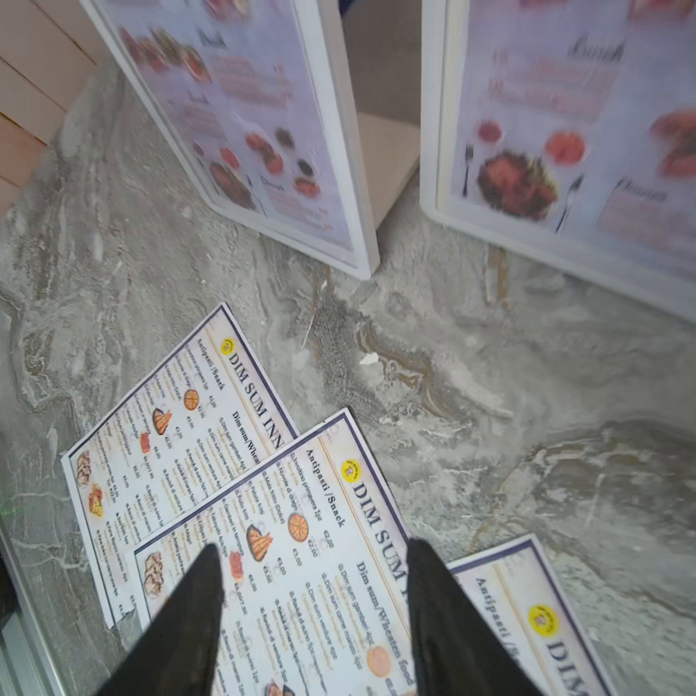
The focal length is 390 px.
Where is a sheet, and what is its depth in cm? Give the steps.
Pixel: (192, 428)
Opposite edges: (84, 546), (261, 369)
Span in pixels = sqrt((261 - 84)**2 + (546 - 369)**2) = 250 px
True span ~ 20.8 cm
Distance from the camera = focal length * true span / span in pixels = 390 * 20.8 / 250 = 32.4 cm
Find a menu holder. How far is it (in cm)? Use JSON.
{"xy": [660, 146], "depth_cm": 15.2}
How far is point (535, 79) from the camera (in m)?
0.160
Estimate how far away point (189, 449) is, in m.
0.300
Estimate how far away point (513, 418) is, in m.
0.217
